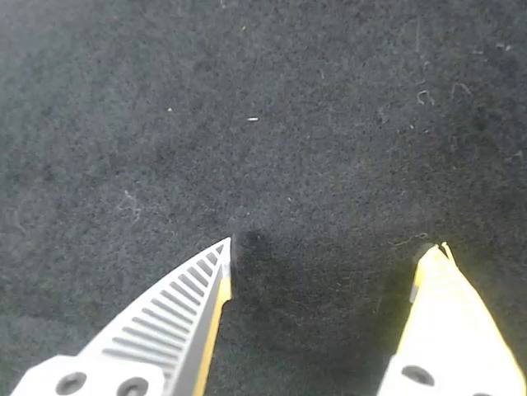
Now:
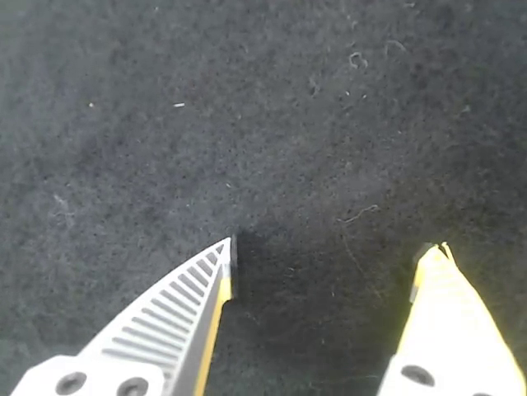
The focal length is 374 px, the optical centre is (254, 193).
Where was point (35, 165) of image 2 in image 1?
[110, 160]
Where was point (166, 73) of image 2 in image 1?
[245, 88]
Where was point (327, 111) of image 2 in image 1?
[390, 141]
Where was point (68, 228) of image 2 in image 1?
[132, 222]
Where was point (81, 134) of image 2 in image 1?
[157, 135]
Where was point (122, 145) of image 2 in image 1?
[194, 150]
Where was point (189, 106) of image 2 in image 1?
[262, 122]
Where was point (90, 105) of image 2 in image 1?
[169, 109]
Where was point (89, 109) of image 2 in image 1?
[167, 113]
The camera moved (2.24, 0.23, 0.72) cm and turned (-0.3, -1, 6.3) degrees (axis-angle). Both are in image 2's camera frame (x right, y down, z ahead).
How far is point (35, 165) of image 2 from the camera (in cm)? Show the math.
Same point in image 1: (110, 160)
Lens distortion: small
Corrected for the turn = (110, 160) rotated by (0.3, 1, -6.3) degrees = (115, 174)
Disparity in x = 115 - 35 = 80 px
Pixels from centre = 115 - 254 = -139 px
Depth = (focal length · move right - pixels from centre · move ahead) / disparity = (374 · 2.24 - (-139) · 0.72) / 80 = (837.76 - (-100.08)) / 80 = 937.84 / 80 = 11.7 cm
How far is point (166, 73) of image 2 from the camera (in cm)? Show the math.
Same point in image 1: (245, 88)
Lens distortion: small
Corrected for the turn = (245, 88) rotated by (0.3, 1, -6.3) degrees = (240, 87)
Disparity in x = 240 - 166 = 74 px
Pixels from centre = 240 - 254 = -14 px
Depth = (focal length · move right - pixels from centre · move ahead) / disparity = (374 · 2.24 - (-14) · 0.72) / 74 = (837.76 - (-10.08)) / 74 = 847.84 / 74 = 11.5 cm
